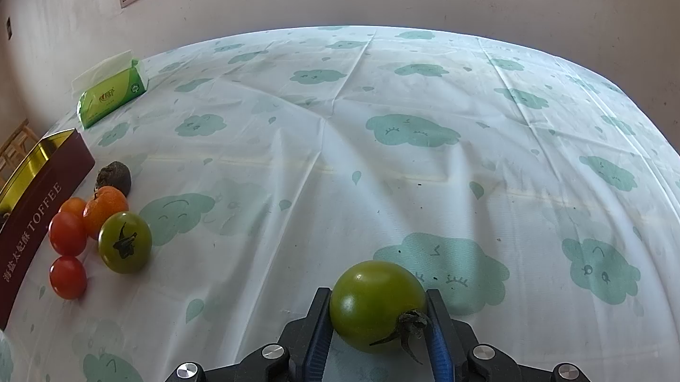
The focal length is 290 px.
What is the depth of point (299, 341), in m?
0.084
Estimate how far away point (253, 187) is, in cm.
17.8
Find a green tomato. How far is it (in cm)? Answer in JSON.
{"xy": [370, 303], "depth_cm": 9.8}
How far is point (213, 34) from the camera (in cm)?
66.5
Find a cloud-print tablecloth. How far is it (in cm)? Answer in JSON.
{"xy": [422, 137], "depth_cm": 21.1}
